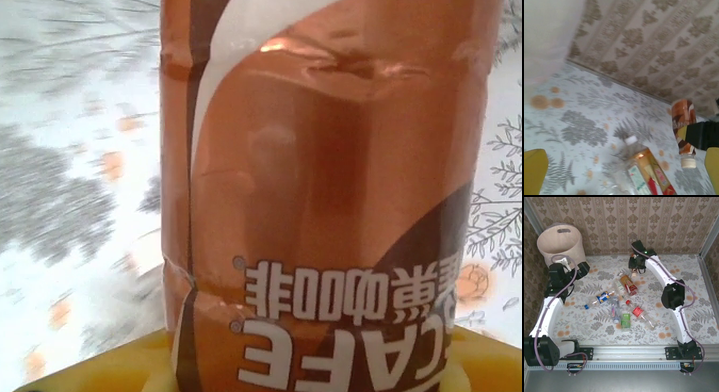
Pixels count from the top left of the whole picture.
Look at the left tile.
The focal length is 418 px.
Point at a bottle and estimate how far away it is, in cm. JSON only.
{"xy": [325, 172], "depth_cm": 5.1}
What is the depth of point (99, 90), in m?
0.257
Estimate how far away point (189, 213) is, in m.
0.060
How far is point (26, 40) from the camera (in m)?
0.271
